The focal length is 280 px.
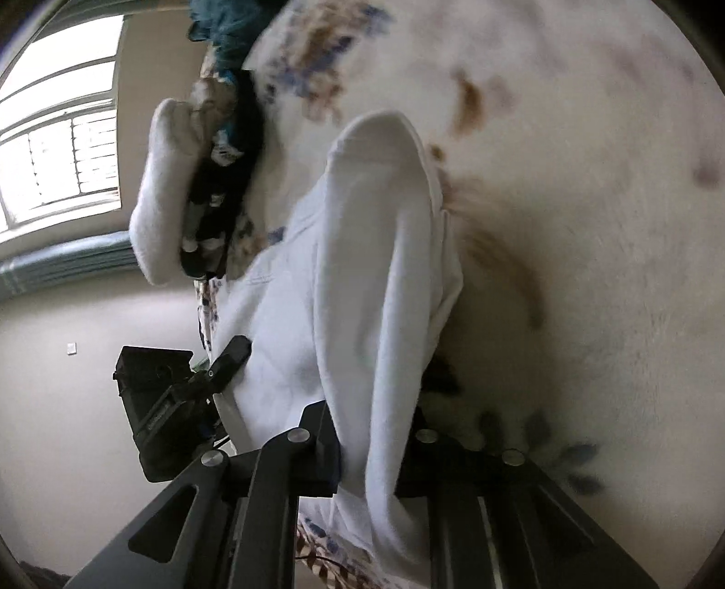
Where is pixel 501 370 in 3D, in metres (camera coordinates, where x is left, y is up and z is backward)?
(-0.061, -0.032, -0.108)

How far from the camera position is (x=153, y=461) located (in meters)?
0.123

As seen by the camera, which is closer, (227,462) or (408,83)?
(227,462)

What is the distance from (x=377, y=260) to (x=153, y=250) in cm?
46.6

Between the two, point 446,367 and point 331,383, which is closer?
point 331,383

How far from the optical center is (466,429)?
0.123 meters

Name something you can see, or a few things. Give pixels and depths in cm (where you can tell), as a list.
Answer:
- white sock [161,189]: 29.8 cm
- white garment [372,253]: 8.3 cm
- window [56,134]

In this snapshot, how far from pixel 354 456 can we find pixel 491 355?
0.073 meters

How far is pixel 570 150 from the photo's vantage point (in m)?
0.073

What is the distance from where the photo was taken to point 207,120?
10.58 inches

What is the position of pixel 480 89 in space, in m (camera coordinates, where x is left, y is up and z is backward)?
(-0.054, 0.095, -0.096)

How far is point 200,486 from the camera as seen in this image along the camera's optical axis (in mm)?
52

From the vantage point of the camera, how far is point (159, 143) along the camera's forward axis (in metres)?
0.266

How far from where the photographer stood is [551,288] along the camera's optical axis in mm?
89

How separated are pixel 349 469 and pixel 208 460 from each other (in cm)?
4.4

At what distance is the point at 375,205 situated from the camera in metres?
0.082

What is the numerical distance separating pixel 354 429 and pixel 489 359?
69 mm

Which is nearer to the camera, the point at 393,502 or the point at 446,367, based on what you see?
the point at 393,502
